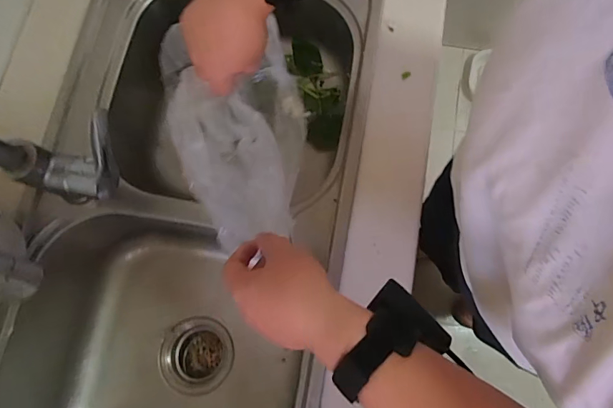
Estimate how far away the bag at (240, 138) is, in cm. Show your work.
Edge pixels: (174, 25), (242, 245)
Real size ≈ 25.2 cm
Size in pixels = √((242 - 174)² + (245 - 25)²) = 230 px
Focal length ≈ 410 px
Distance from the camera = focal length × real size / size in pixels = 410 × 25.2 / 230 = 44.9 cm
